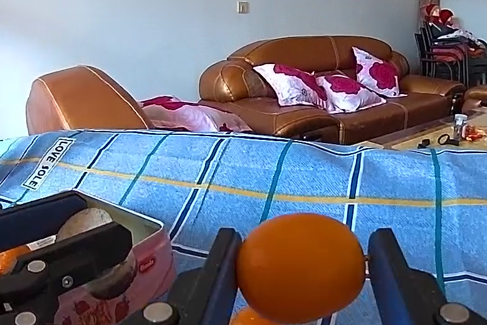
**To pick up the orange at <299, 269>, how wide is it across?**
3.8 centimeters

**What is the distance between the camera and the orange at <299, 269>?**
10.4 centimeters

